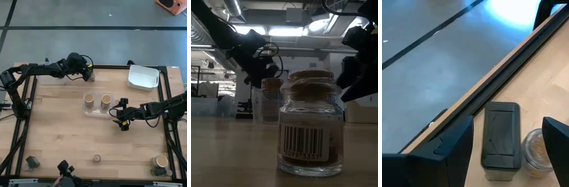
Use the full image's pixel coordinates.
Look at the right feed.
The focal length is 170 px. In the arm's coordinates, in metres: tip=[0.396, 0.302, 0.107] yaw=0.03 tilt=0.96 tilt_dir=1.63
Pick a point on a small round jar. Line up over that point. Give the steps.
Small round jar: at (536, 152)
Going straight down, the gripper lands at: (503, 140)
Offset right in the picture: about 0.032 m
Offset up in the picture: about 0.000 m
Picture right, in the arm's axes = (cos(yaw), sin(yaw)) = (cos(0.03), sin(0.03)) = (1.000, 0.030)
Picture up, in the arm's axes = (-sin(yaw), cos(yaw)) = (-0.030, 1.000)
Move = offset right * picture right + offset up * picture up = 0.032 * (1.000, 0.030) + 0.000 * (-0.030, 1.000) = (0.032, 0.001) m
Goal = tip + move = (0.396, 0.302) + (0.032, 0.001) = (0.428, 0.303) m
Distance to move = sqrt(0.032^2 + 0.001^2) = 0.032 m
Lined up to begin with (within 0.02 m)? 0.032 >= 0.02, so no
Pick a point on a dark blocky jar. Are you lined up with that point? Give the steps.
Dark blocky jar: at (501, 136)
Going straight down, the gripper lands at: (503, 140)
Offset right in the picture: about -0.002 m
Offset up in the picture: about 0.004 m
Picture right, in the arm's axes = (cos(yaw), sin(yaw)) = (cos(0.03), sin(0.03)) = (1.000, 0.030)
Picture up, in the arm's axes = (-sin(yaw), cos(yaw)) = (-0.030, 1.000)
Move = offset right * picture right + offset up * picture up = -0.002 * (1.000, 0.030) + 0.004 * (-0.030, 1.000) = (-0.002, 0.004) m
Goal = tip + move = (0.396, 0.302) + (-0.002, 0.004) = (0.394, 0.306) m
Distance to move = sqrt((-0.002)^2 + 0.004^2) = 0.004 m
Lined up (within 0.02 m)? 0.004 < 0.02, so yes
